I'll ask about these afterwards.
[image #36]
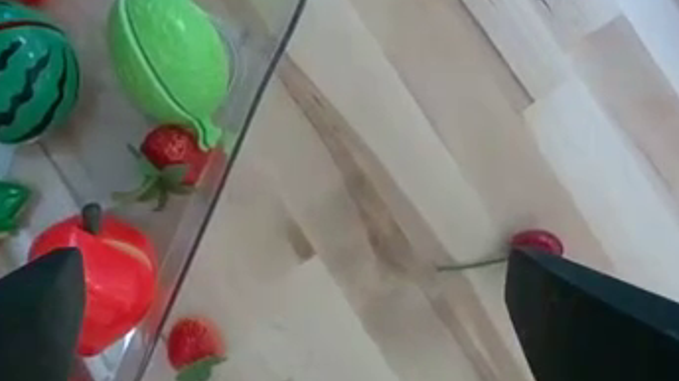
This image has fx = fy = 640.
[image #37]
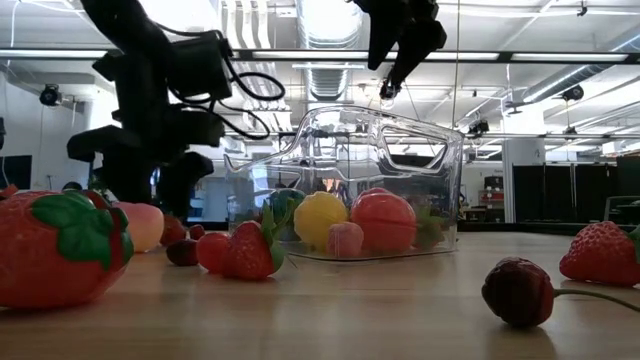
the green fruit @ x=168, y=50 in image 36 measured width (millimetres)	68
